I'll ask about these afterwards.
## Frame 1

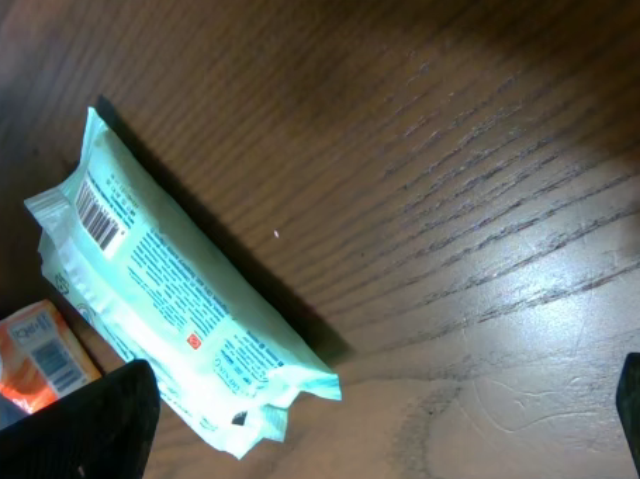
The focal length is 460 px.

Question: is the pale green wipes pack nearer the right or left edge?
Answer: Left

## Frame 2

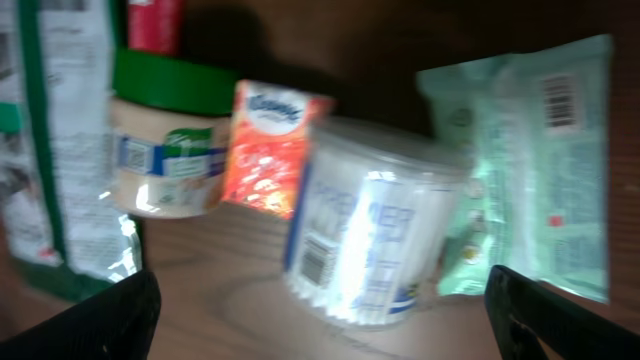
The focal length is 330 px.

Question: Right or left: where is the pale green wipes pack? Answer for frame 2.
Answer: Right

